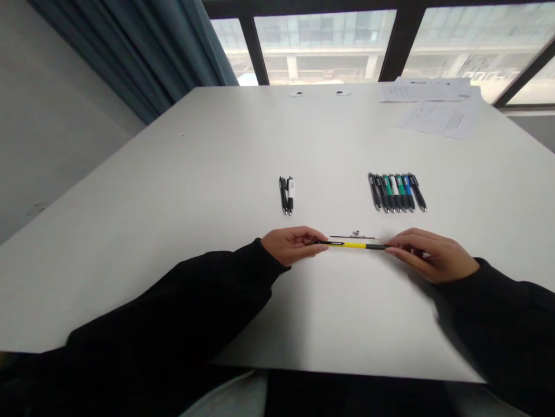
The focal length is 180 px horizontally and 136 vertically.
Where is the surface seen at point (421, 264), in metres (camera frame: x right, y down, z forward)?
(0.198, 0.102, 0.216)

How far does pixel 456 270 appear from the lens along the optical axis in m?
0.188

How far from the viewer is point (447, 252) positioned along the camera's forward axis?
0.195m

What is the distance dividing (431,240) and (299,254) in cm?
18.5

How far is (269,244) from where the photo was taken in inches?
10.43

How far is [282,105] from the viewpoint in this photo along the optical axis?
28.31 inches

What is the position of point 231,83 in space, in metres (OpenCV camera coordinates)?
(-0.241, -0.921, 1.060)

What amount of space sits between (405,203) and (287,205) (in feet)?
0.815

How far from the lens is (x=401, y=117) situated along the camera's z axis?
21.60 inches

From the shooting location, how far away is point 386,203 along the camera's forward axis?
34.0cm

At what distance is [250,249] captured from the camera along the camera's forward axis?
11.63 inches

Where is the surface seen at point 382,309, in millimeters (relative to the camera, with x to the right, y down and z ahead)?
(154, 196, 240)

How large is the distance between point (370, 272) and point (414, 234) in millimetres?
108

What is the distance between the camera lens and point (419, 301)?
0.761 feet

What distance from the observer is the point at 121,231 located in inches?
15.83
